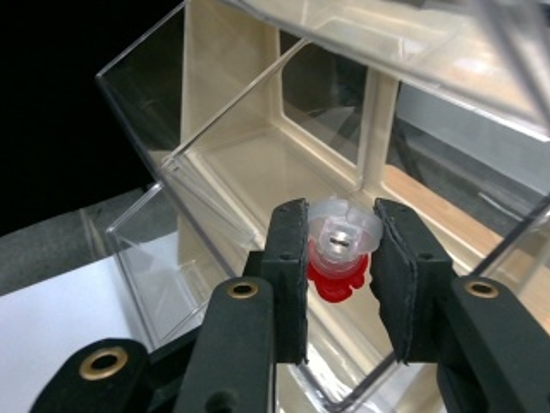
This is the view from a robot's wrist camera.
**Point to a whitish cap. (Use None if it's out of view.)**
(x=341, y=238)

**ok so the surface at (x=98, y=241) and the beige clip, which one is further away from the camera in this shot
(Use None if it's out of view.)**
None

